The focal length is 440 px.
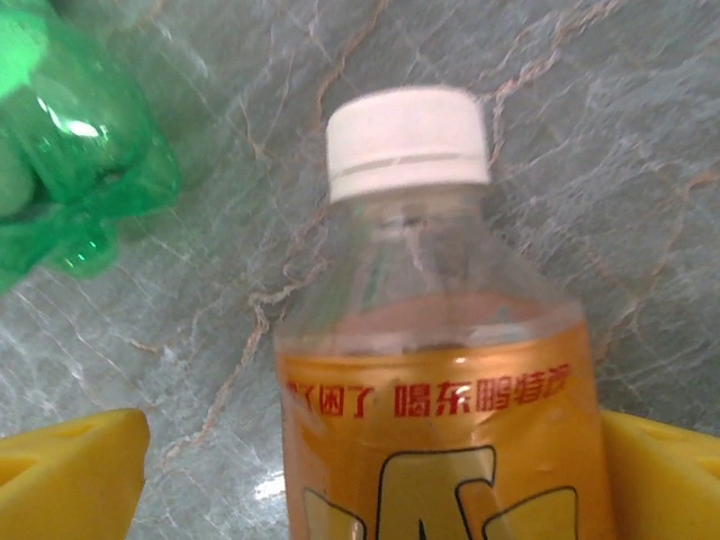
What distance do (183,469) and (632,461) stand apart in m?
0.12

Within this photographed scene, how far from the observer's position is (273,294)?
125mm

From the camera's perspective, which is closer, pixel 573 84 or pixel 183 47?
pixel 573 84

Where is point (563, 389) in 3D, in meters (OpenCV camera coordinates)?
(0.032, 0.020, 0.070)

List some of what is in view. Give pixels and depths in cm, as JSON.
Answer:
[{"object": "green bottle", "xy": [68, 146], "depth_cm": 8.8}, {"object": "white cap", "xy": [407, 141], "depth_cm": 8.5}, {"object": "orange bottle", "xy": [439, 383], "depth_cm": 6.5}]

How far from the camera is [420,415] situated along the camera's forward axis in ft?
0.21

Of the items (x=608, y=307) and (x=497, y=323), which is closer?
(x=497, y=323)

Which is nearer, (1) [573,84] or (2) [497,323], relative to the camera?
(2) [497,323]

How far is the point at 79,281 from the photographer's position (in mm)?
138

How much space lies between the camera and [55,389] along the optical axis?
14.4cm

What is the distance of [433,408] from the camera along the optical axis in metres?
0.07

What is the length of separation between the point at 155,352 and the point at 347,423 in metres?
0.09

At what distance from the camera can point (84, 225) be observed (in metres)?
0.10

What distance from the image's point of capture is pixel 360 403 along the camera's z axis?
0.07m

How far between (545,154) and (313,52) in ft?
0.22

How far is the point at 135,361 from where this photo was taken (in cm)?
13.6

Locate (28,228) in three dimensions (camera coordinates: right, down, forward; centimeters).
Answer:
(-6.9, -0.8, 9.0)
